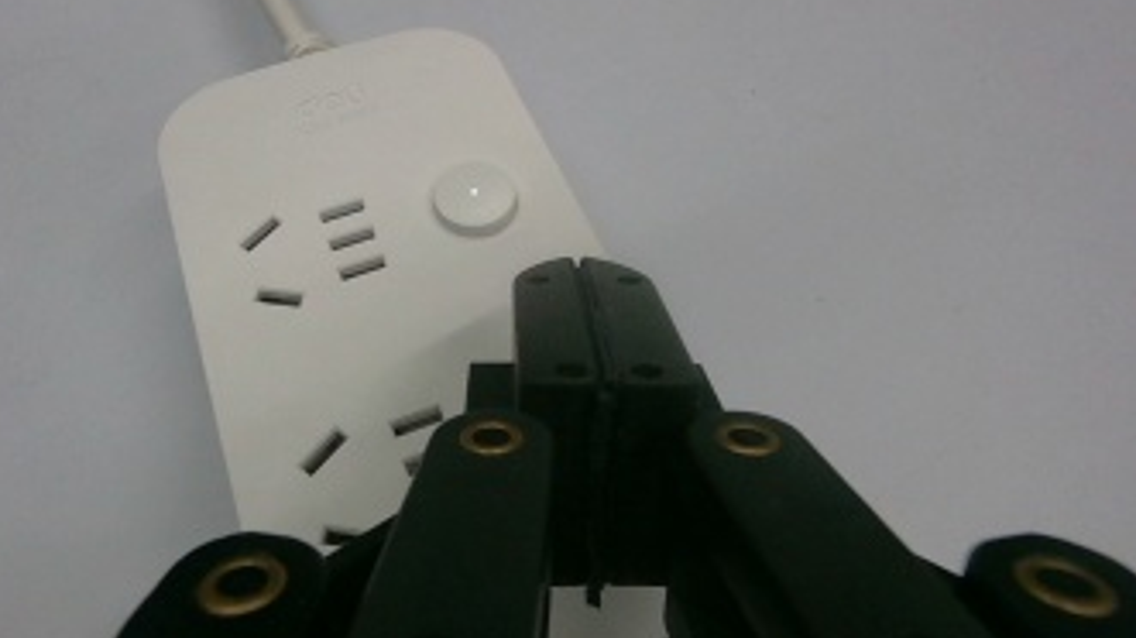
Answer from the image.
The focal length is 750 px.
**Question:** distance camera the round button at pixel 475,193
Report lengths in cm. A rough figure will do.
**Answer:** 13

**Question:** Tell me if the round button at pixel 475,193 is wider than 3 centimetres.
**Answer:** No

